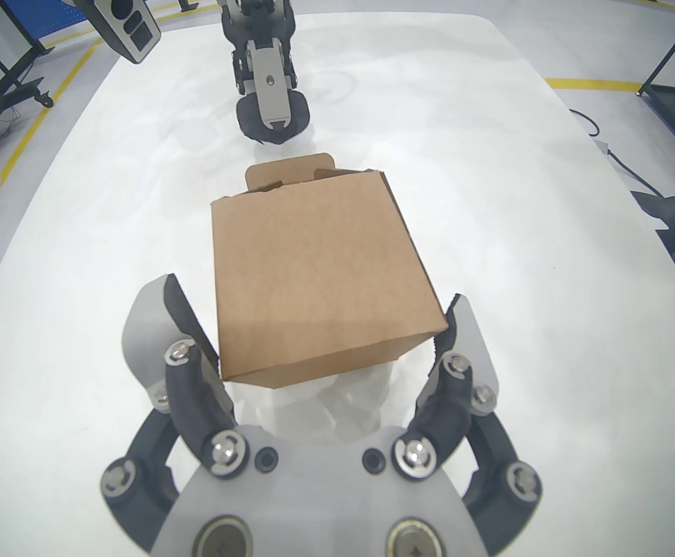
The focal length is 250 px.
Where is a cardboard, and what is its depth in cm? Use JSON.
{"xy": [324, 287], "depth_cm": 9.6}
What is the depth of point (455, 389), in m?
0.074
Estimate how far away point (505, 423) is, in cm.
14.1
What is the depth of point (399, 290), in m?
0.095
